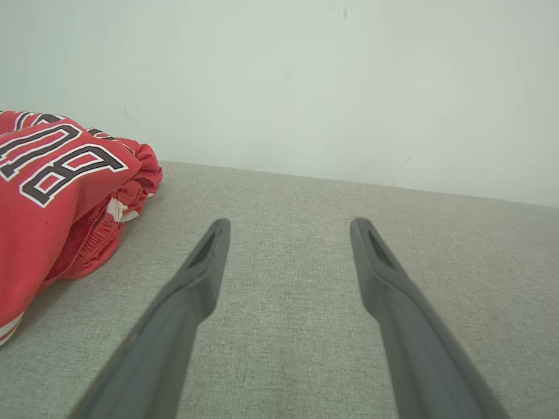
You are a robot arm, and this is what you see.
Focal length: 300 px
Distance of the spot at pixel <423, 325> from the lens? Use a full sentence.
The spot at pixel <423, 325> sits 6.7 centimetres from the camera.
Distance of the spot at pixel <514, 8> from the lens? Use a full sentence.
The spot at pixel <514, 8> sits 50.3 centimetres from the camera.
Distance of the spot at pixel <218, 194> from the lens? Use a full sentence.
The spot at pixel <218, 194> sits 39.0 centimetres from the camera.
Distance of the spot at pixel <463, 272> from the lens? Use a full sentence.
The spot at pixel <463, 272> sits 29.2 centimetres from the camera.
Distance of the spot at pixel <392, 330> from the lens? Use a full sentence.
The spot at pixel <392, 330> sits 7.2 centimetres from the camera.
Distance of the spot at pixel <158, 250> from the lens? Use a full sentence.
The spot at pixel <158, 250> sits 28.6 centimetres from the camera.
